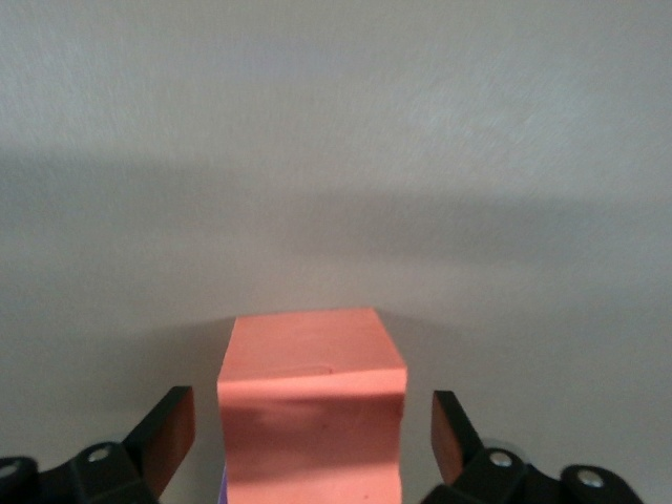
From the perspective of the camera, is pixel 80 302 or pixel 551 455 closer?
pixel 80 302

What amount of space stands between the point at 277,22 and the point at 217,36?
0.077 feet

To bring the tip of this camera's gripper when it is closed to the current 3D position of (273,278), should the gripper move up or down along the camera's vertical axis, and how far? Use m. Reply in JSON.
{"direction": "up", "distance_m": 0.052}

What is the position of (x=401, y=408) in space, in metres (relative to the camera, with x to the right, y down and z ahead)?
(0.020, 0.050, 0.133)

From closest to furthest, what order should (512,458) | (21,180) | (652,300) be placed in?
(512,458)
(21,180)
(652,300)

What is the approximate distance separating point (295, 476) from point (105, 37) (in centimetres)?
17.0

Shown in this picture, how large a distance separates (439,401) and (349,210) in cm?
8.4

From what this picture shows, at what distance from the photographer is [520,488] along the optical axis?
3.76 inches

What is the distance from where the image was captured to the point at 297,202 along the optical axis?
17.2 centimetres

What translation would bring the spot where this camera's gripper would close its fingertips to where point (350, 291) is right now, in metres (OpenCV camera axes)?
(0.015, -0.047, 0.020)

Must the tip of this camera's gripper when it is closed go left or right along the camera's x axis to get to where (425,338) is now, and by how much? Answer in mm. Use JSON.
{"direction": "right", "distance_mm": 52}

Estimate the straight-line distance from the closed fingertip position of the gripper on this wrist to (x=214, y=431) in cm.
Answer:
6.0

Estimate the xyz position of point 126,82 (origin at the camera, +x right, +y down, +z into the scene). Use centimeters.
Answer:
(-8.1, -6.6, 15.4)

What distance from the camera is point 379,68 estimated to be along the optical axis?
0.16 metres

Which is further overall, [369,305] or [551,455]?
[551,455]

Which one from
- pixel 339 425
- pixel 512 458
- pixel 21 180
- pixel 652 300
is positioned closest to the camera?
pixel 512 458

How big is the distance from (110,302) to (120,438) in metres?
0.07

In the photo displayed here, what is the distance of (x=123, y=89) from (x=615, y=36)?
0.20 m

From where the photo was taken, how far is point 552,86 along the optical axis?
17.4 centimetres

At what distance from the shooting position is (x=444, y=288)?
0.19 meters

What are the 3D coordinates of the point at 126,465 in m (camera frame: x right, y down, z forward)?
(-0.052, 0.051, 0.099)

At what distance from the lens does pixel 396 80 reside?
0.543 feet

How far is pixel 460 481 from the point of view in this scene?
0.09 m

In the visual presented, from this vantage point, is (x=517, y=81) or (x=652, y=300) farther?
(x=652, y=300)

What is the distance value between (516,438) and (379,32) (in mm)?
208

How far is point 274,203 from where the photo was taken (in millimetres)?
171

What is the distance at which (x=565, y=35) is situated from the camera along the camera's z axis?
0.557 feet
